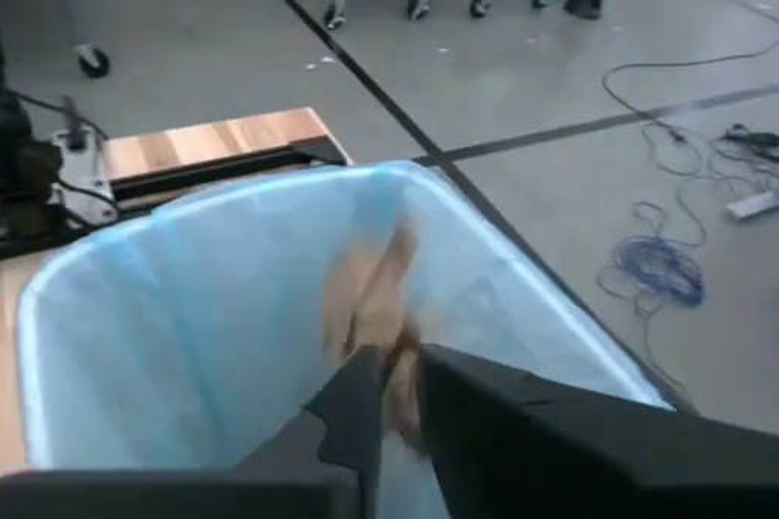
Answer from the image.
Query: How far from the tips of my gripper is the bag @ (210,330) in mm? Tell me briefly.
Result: Estimated at 145 millimeters.
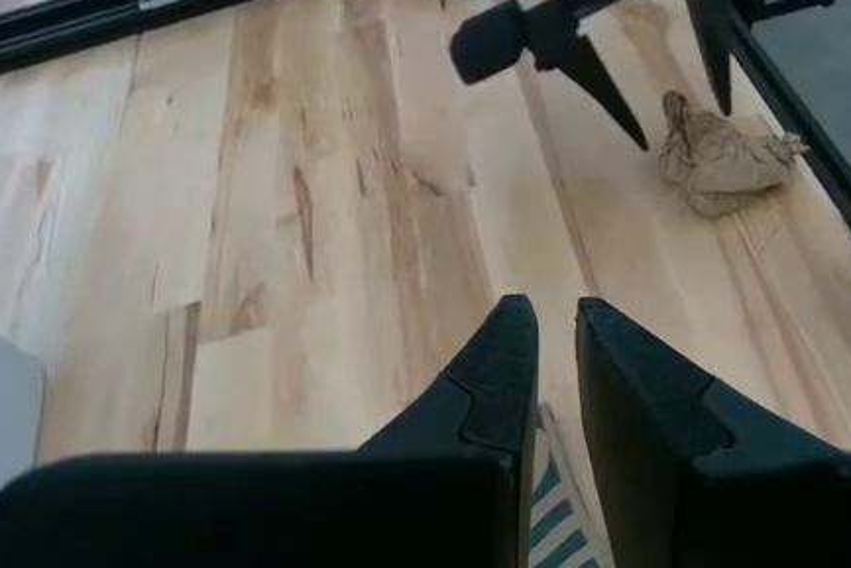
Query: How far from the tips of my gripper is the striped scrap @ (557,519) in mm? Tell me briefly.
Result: Estimated at 175 millimeters.
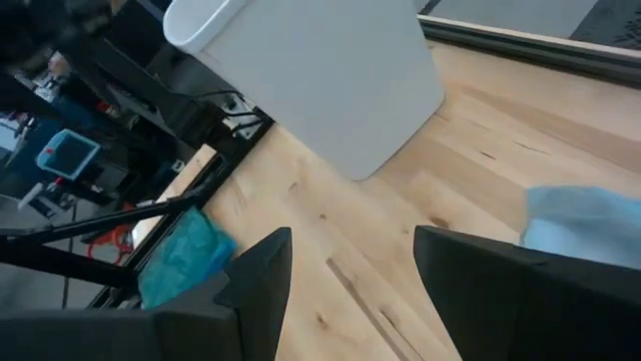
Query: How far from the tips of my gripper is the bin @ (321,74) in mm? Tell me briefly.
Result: Estimated at 260 millimeters.
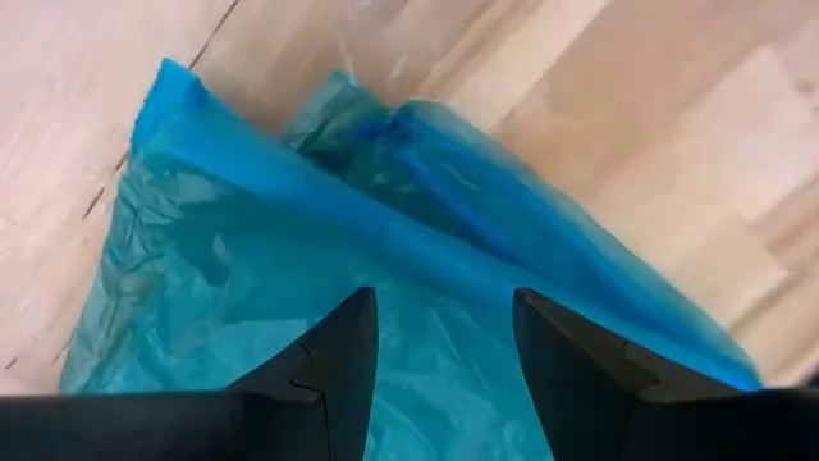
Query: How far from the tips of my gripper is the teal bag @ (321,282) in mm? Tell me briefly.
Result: Estimated at 54 millimeters.
